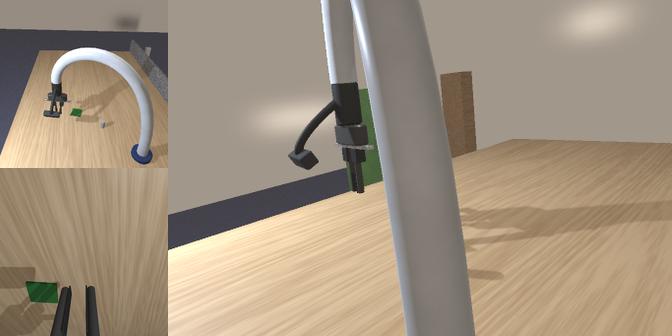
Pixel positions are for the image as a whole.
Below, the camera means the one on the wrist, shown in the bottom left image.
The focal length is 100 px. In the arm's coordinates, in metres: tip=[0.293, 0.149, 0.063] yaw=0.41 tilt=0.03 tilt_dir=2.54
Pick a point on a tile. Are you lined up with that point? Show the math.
Tile: at (42, 291)
Where the gripper would land: (81, 253)
Offset right in the picture ≈ -0.082 m
Offset up in the picture ≈ -0.083 m
Picture right, in the arm's axes = (cos(yaw), sin(yaw)) = (cos(0.41), sin(0.41)) = (0.917, 0.399)
Picture up, in the arm's axes = (-sin(yaw), cos(yaw)) = (-0.399, 0.917)
Move = offset right × picture right + offset up × picture up = -0.082 × (0.917, 0.399) + (-0.083) × (-0.399, 0.917) = (-0.042, -0.109) m
Target = tip + move = (0.293, 0.149) + (-0.042, -0.109) = (0.251, 0.040) m
Length of the move = √((-0.042)² + (-0.109)²) = 0.117 m
Lined up (within 0.02 m)? 0.117 ≥ 0.02, so no
